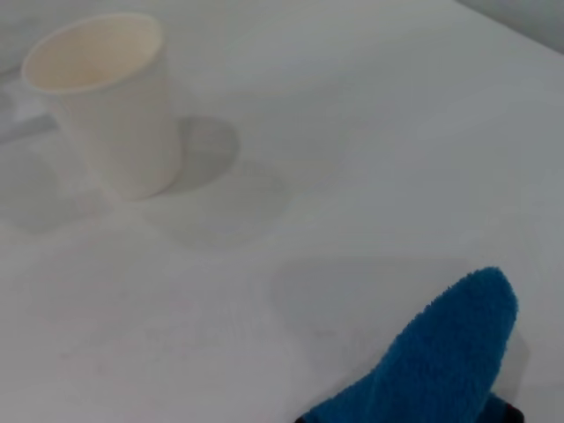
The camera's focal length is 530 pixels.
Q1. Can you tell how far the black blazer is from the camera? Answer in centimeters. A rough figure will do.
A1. I can't answer that: there isn't a black blazer in the photo.

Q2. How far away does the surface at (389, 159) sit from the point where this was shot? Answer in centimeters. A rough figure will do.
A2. 32 cm

